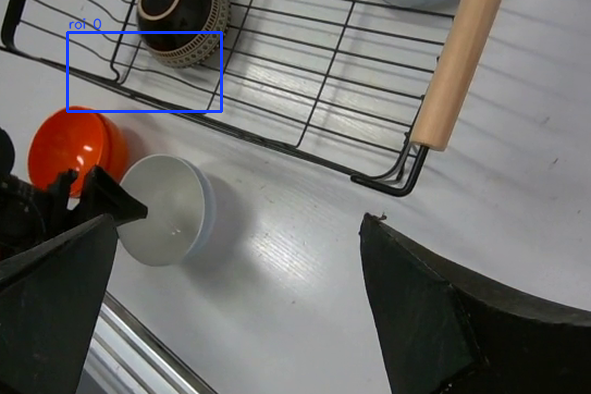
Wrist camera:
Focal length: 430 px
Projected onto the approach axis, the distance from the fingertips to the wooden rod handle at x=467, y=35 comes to 4.3 inches.
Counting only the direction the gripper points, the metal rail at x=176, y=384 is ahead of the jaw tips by 1.8 inches.
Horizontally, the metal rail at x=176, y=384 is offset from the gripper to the left.
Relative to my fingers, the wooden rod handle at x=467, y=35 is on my right.
